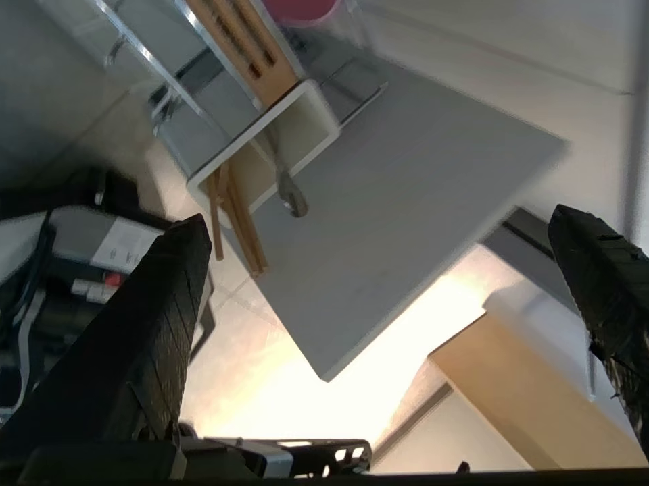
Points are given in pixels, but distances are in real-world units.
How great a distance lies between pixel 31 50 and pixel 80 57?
0.069 metres

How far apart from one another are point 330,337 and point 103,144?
71.9cm

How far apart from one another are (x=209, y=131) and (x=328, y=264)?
0.569 ft

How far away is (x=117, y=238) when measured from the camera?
0.765m

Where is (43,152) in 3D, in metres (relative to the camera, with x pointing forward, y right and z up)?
(0.840, -0.522, 0.169)

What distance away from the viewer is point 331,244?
0.412 meters

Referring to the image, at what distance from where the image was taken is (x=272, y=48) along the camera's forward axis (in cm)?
39.0

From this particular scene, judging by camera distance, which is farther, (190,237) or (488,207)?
(488,207)

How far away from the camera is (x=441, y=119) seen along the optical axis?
16.60 inches

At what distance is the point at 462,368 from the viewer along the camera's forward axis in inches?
82.69

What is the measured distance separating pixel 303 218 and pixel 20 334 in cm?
67.3

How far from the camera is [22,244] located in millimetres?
697

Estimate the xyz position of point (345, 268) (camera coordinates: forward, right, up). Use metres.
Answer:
(0.393, 0.018, -0.023)

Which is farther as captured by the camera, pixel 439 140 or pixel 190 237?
pixel 439 140

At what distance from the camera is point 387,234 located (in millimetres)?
388

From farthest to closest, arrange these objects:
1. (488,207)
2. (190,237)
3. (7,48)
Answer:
(7,48) > (488,207) > (190,237)

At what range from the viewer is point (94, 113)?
834mm
